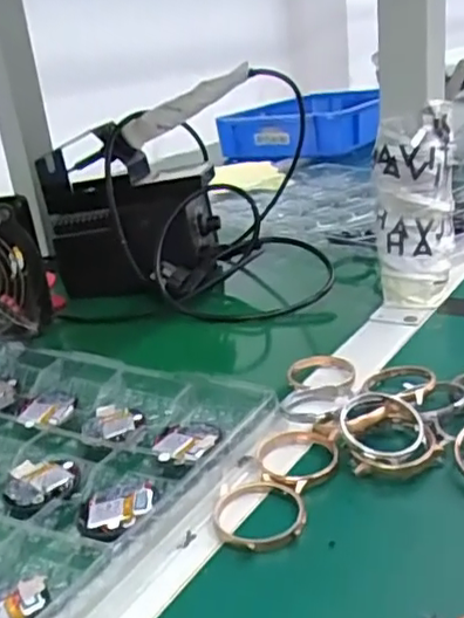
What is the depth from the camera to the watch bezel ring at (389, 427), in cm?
37.4
